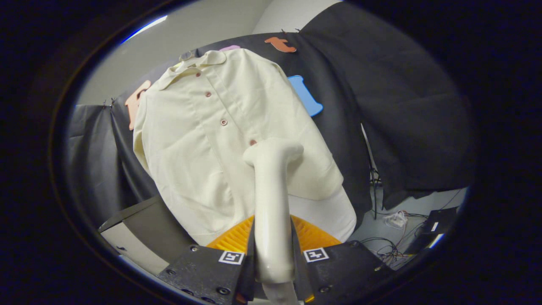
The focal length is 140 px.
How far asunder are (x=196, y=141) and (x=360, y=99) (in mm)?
903

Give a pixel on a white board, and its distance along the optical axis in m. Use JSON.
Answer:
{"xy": [334, 212], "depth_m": 0.283}

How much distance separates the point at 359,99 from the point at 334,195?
2.506 ft

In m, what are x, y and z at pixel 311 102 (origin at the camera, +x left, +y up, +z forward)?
(-0.198, 0.339, 0.667)

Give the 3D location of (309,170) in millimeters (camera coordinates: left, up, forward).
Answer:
(-75, -31, 282)

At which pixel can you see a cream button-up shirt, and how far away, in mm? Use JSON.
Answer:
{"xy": [203, 127], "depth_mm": 270}

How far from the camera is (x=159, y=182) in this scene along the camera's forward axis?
237 millimetres

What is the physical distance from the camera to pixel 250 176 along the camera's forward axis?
0.28 meters

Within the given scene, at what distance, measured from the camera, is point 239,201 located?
0.891 ft

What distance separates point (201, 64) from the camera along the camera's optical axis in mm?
270

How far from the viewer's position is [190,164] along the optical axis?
25.6cm

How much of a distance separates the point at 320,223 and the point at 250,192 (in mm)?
180

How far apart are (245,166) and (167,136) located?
0.682 ft

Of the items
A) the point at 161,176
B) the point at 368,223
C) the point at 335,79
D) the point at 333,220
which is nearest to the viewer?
the point at 161,176

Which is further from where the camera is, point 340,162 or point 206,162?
point 340,162

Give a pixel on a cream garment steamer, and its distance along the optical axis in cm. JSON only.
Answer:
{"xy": [273, 190], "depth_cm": 13.9}

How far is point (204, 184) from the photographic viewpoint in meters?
0.26

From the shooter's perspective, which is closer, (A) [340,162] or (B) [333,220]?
(B) [333,220]

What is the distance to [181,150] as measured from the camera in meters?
0.25

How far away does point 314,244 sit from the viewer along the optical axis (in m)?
0.08
